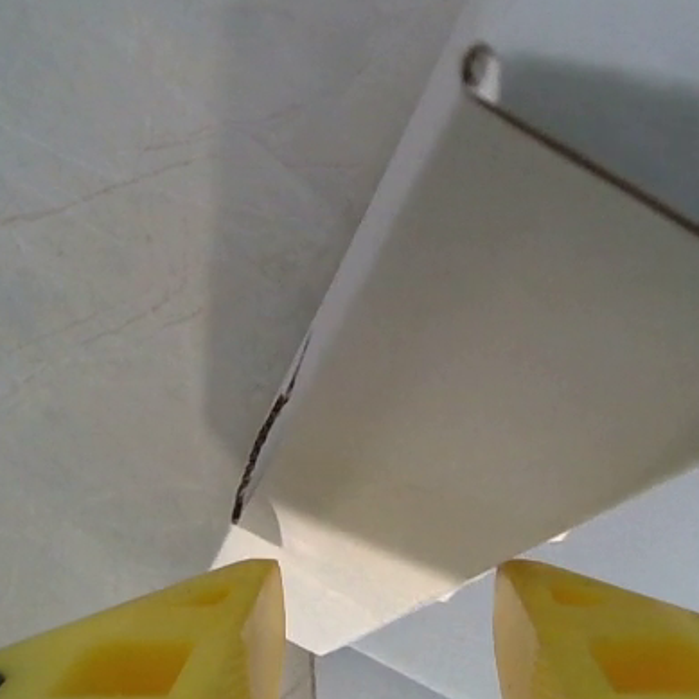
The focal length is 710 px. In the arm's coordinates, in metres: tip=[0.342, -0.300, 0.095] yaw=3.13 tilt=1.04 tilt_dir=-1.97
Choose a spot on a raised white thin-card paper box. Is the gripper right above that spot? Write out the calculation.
Raised white thin-card paper box: pixel (592, 367)
Where the gripper would land: (323, 611)
Error right in the picture ≈ -0.013 m (measured parallel to the ground, though from here the point appears right of the landing spot)
Error up in the picture ≈ 0.012 m
Picture right, in the arm's axes = (cos(yaw), sin(yaw)) = (cos(3.13), sin(3.13)) = (-1.000, 0.012)
Picture up, in the arm's axes = (-sin(yaw), cos(yaw)) = (-0.012, -1.000)
Move = error right * picture right + error up * picture up = -0.013 * (-1.000, 0.012) + 0.012 * (-0.012, -1.000) = (0.013, -0.012) m
Target = tip + move = (0.342, -0.300) + (0.013, -0.012) = (0.355, -0.312) m
Distance to move = sqrt(0.013^2 + (-0.012)^2) = 0.018 m
Lined up (within 0.02 m)? 0.018 < 0.02, so yes
